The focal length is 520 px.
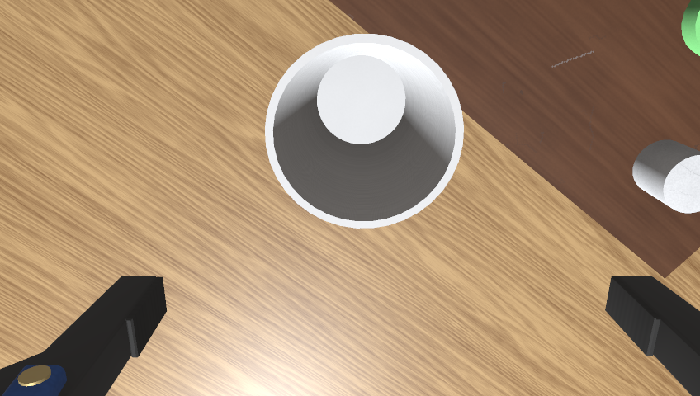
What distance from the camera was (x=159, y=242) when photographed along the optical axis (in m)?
0.296

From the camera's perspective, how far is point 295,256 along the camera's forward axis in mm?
299

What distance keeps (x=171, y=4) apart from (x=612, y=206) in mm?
253

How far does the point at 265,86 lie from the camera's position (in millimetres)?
265

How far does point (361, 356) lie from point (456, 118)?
189 mm

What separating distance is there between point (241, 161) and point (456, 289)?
144 mm

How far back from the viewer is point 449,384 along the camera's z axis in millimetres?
330

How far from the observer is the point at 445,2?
24.9 cm

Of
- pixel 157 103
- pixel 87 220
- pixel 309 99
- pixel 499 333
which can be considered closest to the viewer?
pixel 309 99

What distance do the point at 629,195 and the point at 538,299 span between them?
7.8cm

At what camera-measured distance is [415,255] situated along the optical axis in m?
0.298

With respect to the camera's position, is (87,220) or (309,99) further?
(87,220)

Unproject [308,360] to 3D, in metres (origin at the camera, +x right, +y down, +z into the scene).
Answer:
(-0.026, 0.102, 0.324)

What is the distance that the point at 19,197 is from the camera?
0.942ft

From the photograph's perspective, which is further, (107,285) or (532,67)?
(107,285)

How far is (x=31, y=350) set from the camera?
322mm

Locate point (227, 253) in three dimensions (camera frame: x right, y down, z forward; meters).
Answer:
(-0.071, 0.032, 0.298)
